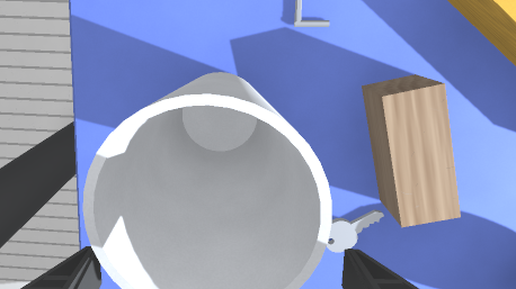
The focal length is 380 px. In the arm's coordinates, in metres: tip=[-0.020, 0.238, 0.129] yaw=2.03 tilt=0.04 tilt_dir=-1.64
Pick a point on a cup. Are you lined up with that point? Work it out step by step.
Cup: pixel (207, 198)
Where the gripper would land: (226, 158)
Gap right in the image ~ -0.008 m
Gap up in the image ~ -0.004 m
Image right, in the arm's axes = (cos(yaw), sin(yaw)) = (cos(2.03), sin(2.03)) = (-0.443, 0.896)
Image up, in the arm's axes = (-sin(yaw), cos(yaw)) = (-0.896, -0.443)
Move = gap right * image right + gap up * image up = -0.008 * (-0.443, 0.896) + (-0.004) * (-0.896, -0.443) = (0.007, -0.005) m
New position = tip + move = (-0.020, 0.238) + (0.007, -0.005) = (-0.013, 0.233) m
Distance to move = sqrt(0.007**2 + (-0.005)**2) = 0.009 m
Lined up (within 0.02 m)? 0.009 < 0.02, so yes
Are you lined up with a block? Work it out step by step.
Block: pixel (412, 148)
Where the gripper would land: (226, 158)
Gap right in the image ~ 0.091 m
Gap up in the image ~ 0.012 m
Image right, in the arm's axes = (cos(yaw), sin(yaw)) = (cos(2.03), sin(2.03)) = (-0.443, 0.896)
Image up, in the arm's axes = (-sin(yaw), cos(yaw)) = (-0.896, -0.443)
Move = gap right * image right + gap up * image up = 0.091 * (-0.443, 0.896) + 0.012 * (-0.896, -0.443) = (-0.051, 0.076) m
New position = tip + move = (-0.020, 0.238) + (-0.051, 0.076) = (-0.071, 0.314) m
Distance to move = sqrt((-0.051)**2 + 0.076**2) = 0.092 m
Lined up (within 0.02 m)? 0.092 >= 0.02, so no
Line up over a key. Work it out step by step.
Key: pixel (349, 231)
Where the gripper would land: (226, 158)
Gap right in the image ~ 0.072 m
Gap up in the image ~ -0.048 m
Image right, in the arm's axes = (cos(yaw), sin(yaw)) = (cos(2.03), sin(2.03)) = (-0.443, 0.896)
Image up, in the arm's axes = (-sin(yaw), cos(yaw)) = (-0.896, -0.443)
Move = gap right * image right + gap up * image up = 0.072 * (-0.443, 0.896) + (-0.048) * (-0.896, -0.443) = (0.011, 0.086) m
New position = tip + move = (-0.020, 0.238) + (0.011, 0.086) = (-0.009, 0.324) m
Distance to move = sqrt(0.011**2 + 0.086**2) = 0.087 m
Lined up already (within 0.02 m)? 0.087 >= 0.02, so no
